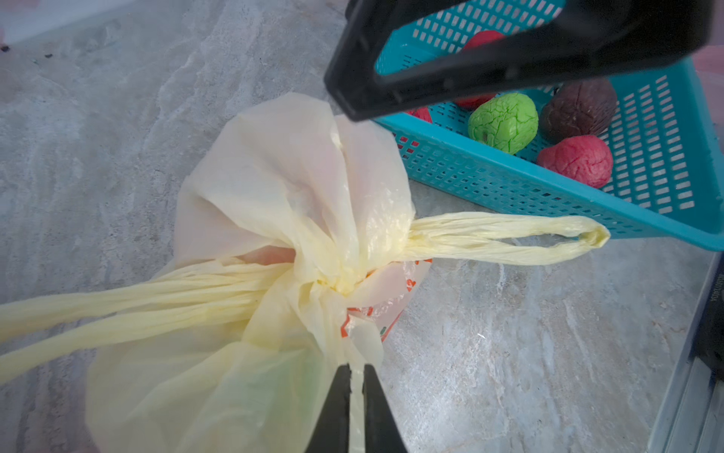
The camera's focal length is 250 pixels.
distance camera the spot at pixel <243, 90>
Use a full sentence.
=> From the lens, the spot at pixel <243, 90> is about 289mm away.
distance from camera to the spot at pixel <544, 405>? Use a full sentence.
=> The spot at pixel <544, 405> lies at roughly 241mm from the camera.
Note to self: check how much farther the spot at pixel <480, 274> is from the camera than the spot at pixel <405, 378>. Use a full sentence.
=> The depth of the spot at pixel <480, 274> minus the depth of the spot at pixel <405, 378> comes out to 43mm.
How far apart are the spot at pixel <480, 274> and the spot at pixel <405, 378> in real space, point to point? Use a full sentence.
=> distance from the spot at pixel <480, 274> to the spot at pixel <405, 378> is roughly 127mm
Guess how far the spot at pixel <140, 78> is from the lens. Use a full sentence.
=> The distance between the camera and the spot at pixel <140, 78> comes out to 271mm.
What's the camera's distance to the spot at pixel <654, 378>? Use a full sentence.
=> Looking through the camera, the spot at pixel <654, 378> is about 269mm away.
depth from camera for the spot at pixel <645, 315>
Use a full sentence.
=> Measured from the camera, the spot at pixel <645, 315> is 290mm away.
